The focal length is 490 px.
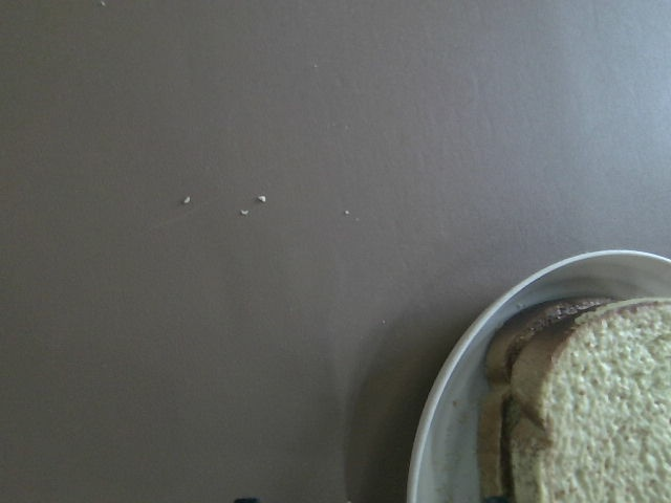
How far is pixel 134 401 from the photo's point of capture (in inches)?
6.87

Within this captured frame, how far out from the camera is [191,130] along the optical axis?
18.6cm

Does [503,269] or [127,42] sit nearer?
[127,42]

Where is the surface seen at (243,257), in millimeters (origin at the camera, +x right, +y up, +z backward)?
(-36, -1, -189)

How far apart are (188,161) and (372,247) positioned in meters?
0.081

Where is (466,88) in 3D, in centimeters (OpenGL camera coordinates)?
(5.9, 7.6, -22.2)

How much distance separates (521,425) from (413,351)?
4.9cm

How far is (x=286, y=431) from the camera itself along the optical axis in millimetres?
189

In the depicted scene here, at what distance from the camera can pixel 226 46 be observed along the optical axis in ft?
0.630

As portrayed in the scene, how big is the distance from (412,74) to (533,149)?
2.69 inches

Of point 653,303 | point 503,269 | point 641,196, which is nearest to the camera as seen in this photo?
point 653,303

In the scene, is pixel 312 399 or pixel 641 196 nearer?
pixel 312 399

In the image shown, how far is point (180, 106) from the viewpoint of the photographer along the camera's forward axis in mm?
185

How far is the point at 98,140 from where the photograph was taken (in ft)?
0.578

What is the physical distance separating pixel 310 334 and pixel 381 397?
0.130 feet

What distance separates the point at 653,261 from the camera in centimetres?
21.2

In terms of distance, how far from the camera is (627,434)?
0.578 feet

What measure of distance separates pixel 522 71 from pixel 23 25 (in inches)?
8.21

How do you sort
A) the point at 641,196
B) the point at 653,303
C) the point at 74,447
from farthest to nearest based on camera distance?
the point at 641,196 > the point at 653,303 > the point at 74,447

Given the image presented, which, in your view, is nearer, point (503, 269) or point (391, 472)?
point (391, 472)

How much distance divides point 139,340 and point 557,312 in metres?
0.165

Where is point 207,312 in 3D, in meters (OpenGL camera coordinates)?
(-0.048, -0.022, -0.183)

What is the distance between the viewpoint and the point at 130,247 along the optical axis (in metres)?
0.177
